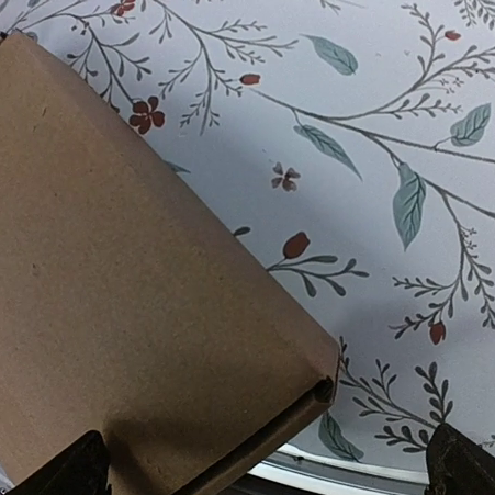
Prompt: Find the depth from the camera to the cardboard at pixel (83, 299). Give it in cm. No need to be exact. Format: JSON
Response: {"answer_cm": 10}

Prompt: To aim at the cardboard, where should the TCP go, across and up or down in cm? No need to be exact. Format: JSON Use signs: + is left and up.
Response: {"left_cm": 5, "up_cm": 4}

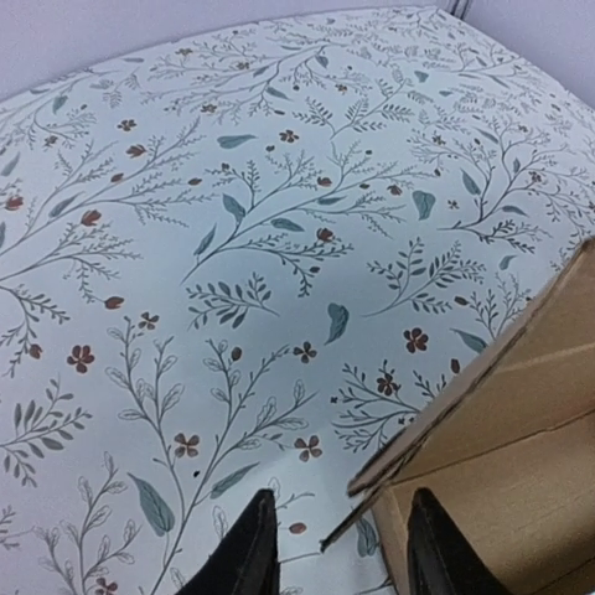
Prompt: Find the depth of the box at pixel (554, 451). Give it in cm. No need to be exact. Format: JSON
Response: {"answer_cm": 22}

